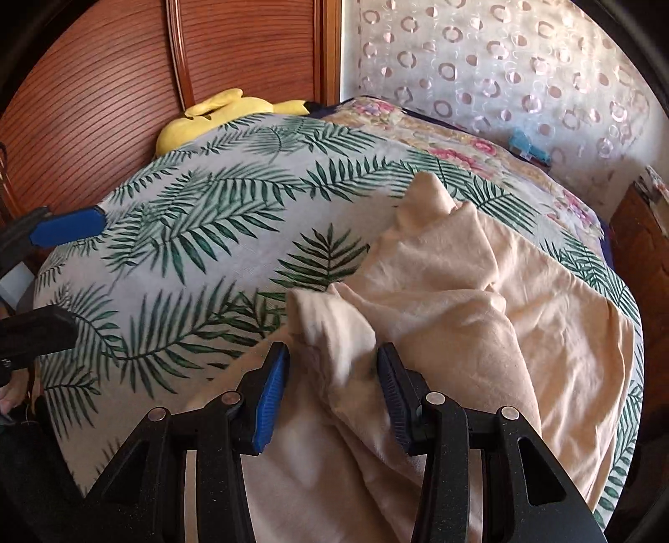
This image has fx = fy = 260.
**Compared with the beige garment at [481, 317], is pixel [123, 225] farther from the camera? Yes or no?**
Yes.

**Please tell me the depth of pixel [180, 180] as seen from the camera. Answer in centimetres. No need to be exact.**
26

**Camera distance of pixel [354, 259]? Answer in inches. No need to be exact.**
7

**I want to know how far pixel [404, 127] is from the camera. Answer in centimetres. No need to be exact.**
101

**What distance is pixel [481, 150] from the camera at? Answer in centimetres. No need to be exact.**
91

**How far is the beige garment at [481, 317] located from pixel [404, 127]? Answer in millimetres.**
1198

